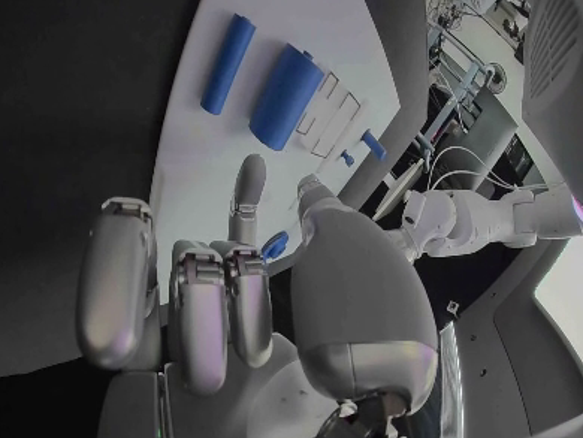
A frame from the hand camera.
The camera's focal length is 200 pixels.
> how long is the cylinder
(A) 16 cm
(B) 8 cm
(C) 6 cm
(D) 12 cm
C
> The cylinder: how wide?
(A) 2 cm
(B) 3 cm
B
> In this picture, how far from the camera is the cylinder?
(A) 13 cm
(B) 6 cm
A
